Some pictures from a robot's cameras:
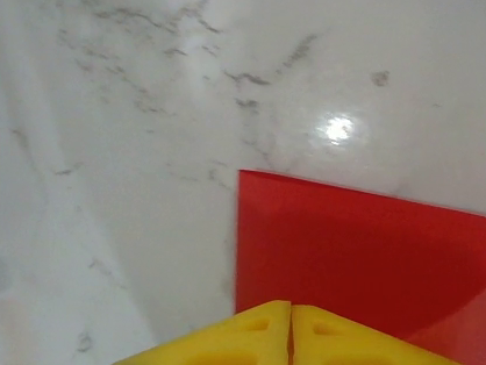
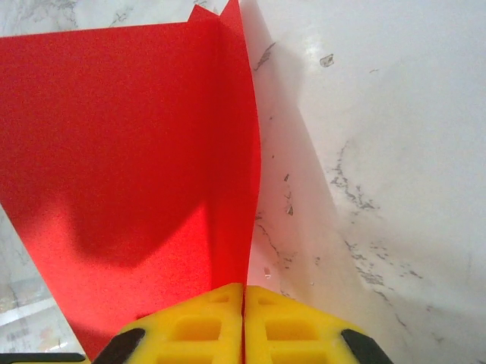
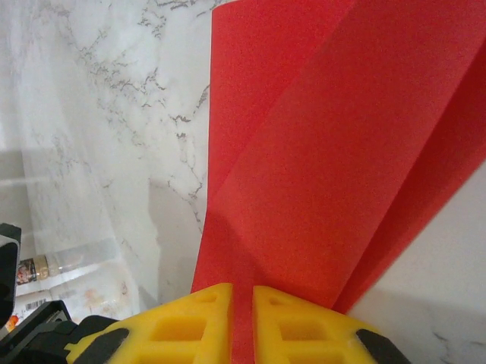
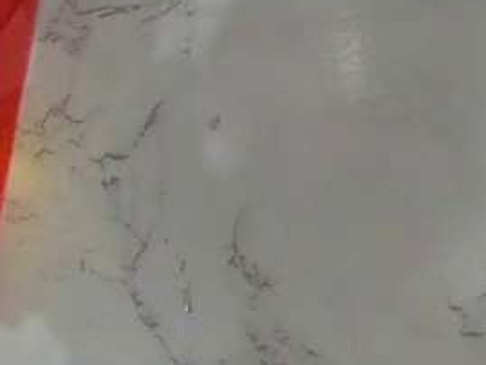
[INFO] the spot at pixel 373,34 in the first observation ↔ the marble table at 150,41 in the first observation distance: 7.9 centimetres.
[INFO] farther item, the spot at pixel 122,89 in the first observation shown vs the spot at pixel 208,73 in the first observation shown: The spot at pixel 122,89 in the first observation shown.
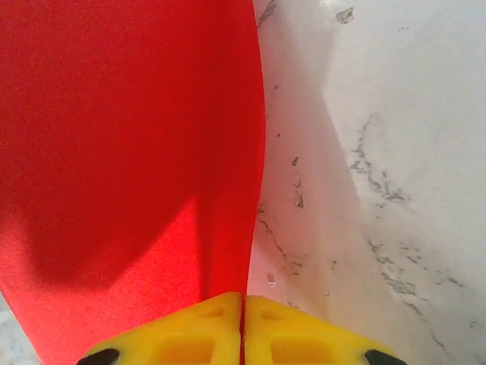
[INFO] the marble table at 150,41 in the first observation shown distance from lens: 14.8 centimetres.
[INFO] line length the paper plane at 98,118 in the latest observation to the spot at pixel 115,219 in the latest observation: 3.1 centimetres.
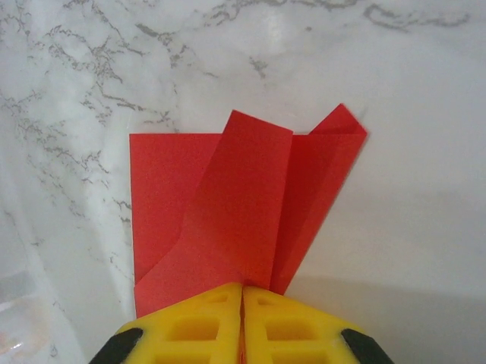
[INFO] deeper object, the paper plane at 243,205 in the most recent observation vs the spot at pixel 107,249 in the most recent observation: The spot at pixel 107,249 in the most recent observation.
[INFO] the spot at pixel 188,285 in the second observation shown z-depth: 11.4 centimetres.
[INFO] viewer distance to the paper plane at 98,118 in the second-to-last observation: 10.8 centimetres.
